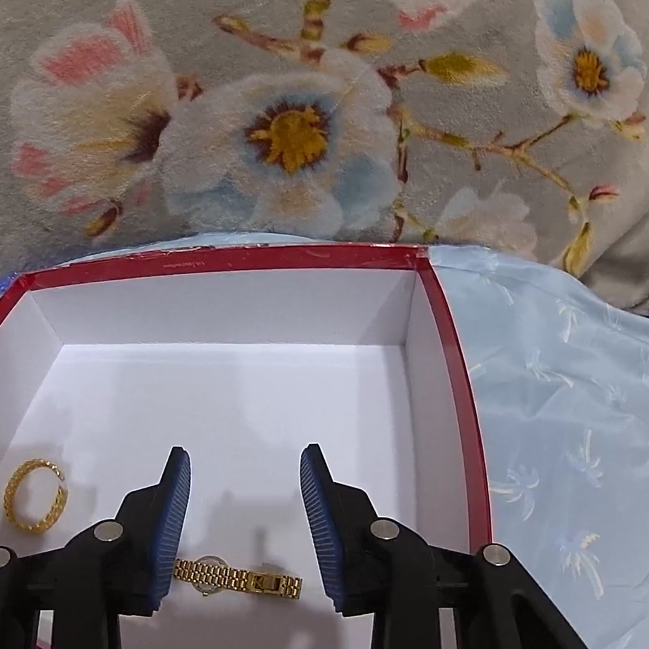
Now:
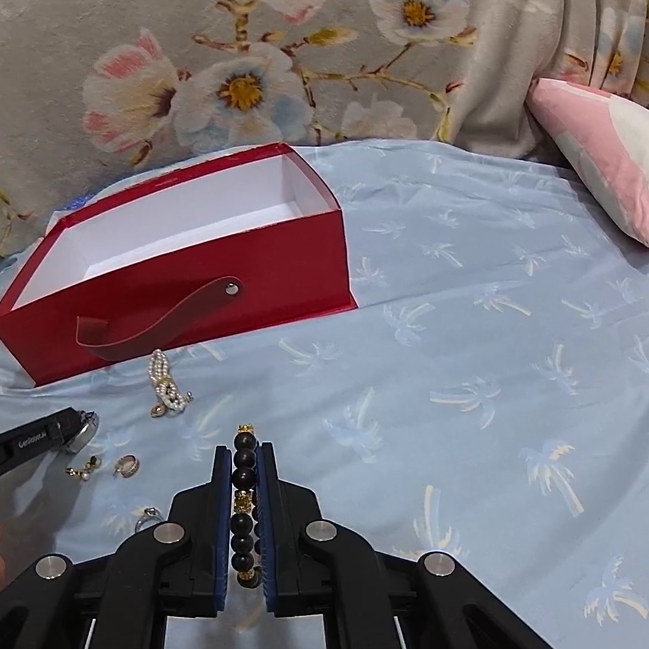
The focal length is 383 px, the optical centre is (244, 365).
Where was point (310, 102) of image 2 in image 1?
[400, 173]
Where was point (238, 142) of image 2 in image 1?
[270, 223]
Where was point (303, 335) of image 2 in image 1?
out of view
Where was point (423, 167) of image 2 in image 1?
[556, 330]
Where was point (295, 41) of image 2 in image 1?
[405, 62]
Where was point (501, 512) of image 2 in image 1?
out of view
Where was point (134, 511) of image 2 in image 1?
out of view
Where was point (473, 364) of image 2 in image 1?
out of view
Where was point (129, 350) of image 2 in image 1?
out of view
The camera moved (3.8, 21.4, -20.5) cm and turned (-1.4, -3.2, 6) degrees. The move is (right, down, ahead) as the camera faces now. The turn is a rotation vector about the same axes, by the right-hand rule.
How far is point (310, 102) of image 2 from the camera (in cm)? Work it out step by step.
In image 1: (400, 173)
Lens distortion: too large to triangulate
Depth by eye ≈ 49.0 cm
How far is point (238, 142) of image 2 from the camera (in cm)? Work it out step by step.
In image 1: (270, 223)
Lens distortion: too large to triangulate
Depth by eye ≈ 54.4 cm
